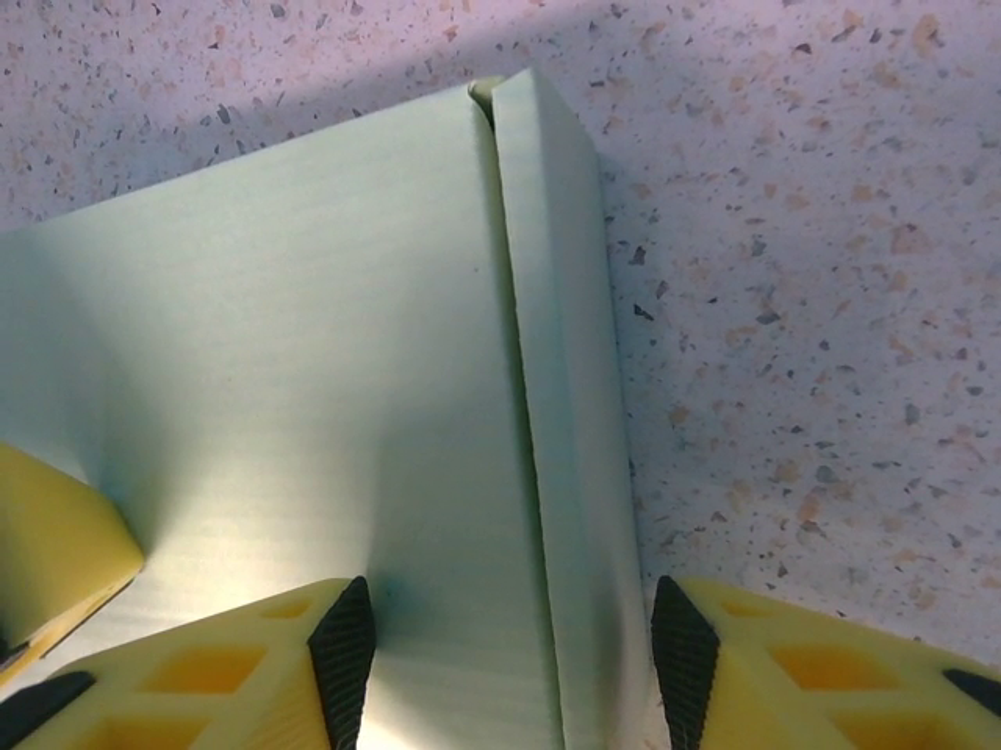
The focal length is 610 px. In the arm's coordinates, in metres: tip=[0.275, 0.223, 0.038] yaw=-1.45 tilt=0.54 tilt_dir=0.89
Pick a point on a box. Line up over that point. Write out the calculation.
Box: pixel (321, 352)
Spot straight below the gripper: (511, 608)
Gap right in the image ≈ -0.027 m
Gap up in the image ≈ 0.040 m
Image right, in the arm's axes = (cos(yaw), sin(yaw)) = (cos(-1.45), sin(-1.45)) = (0.121, -0.993)
Image up, in the arm's axes = (-sin(yaw), cos(yaw)) = (0.993, 0.121)
Move = gap right × image right + gap up × image up = -0.027 × (0.121, -0.993) + 0.040 × (0.993, 0.121) = (0.036, 0.032) m
Goal = tip + move = (0.275, 0.223) + (0.036, 0.032) = (0.311, 0.255) m
Length of the move = √(0.036² + 0.032²) = 0.048 m
Lined up before the move (within 0.02 m)? 0.048 ≥ 0.02, so no
